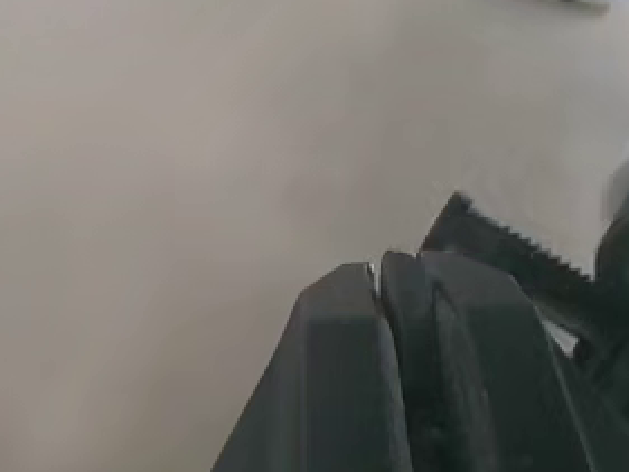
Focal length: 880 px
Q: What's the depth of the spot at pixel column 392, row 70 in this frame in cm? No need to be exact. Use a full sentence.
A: The camera's distance to the spot at pixel column 392, row 70 comes out to 32 cm.
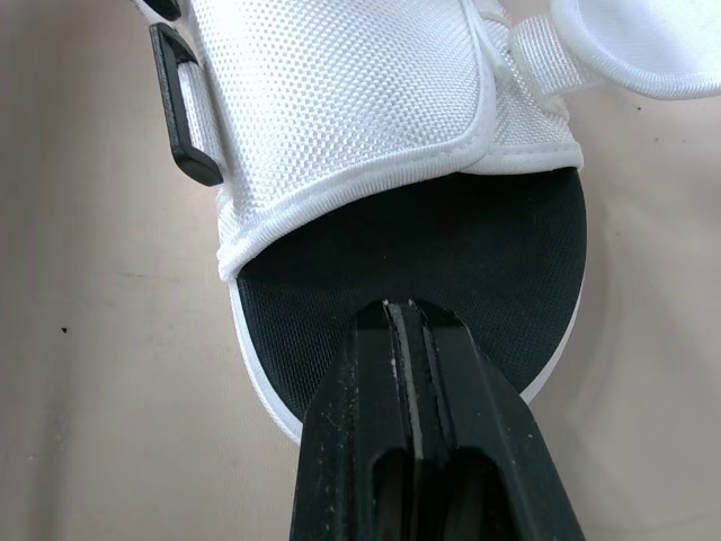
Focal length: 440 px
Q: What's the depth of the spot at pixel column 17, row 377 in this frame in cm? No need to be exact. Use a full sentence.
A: The camera's distance to the spot at pixel column 17, row 377 comes out to 11 cm.
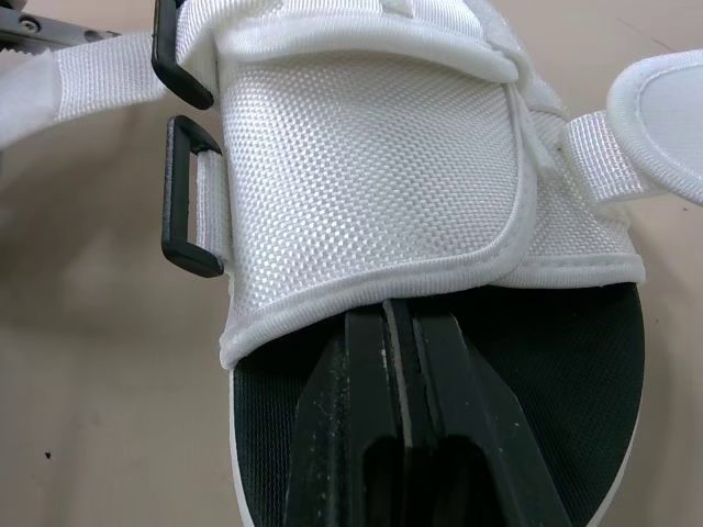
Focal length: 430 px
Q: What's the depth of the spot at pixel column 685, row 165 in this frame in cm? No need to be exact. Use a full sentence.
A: The camera's distance to the spot at pixel column 685, row 165 comes out to 9 cm.
